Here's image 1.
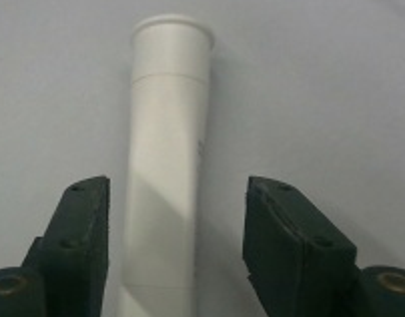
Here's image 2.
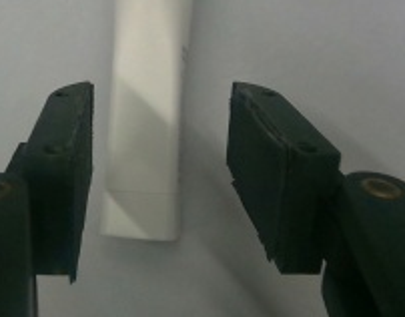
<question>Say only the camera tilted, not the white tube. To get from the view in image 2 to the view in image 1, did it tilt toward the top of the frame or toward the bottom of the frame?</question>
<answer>Toward the top of the frame</answer>
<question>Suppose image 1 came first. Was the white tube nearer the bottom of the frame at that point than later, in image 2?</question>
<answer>Yes</answer>
